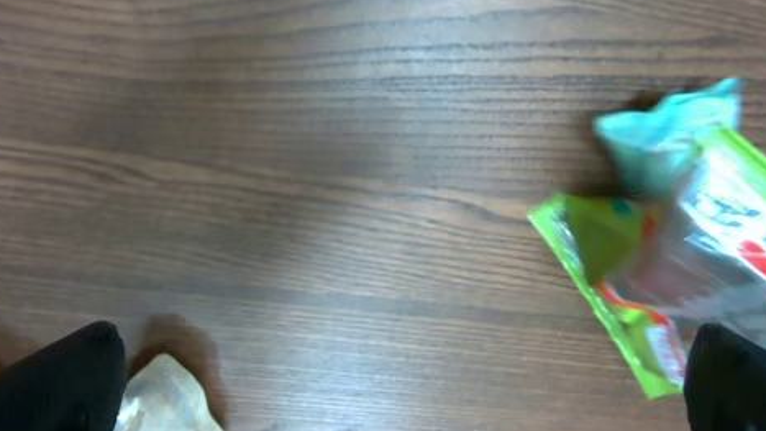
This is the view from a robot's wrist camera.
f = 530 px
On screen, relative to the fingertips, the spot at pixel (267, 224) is higher.
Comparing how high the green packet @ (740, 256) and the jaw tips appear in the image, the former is higher.
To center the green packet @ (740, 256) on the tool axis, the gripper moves 14.9 cm right and 6.4 cm down.
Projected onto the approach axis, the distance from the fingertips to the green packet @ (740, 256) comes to 11.8 cm.
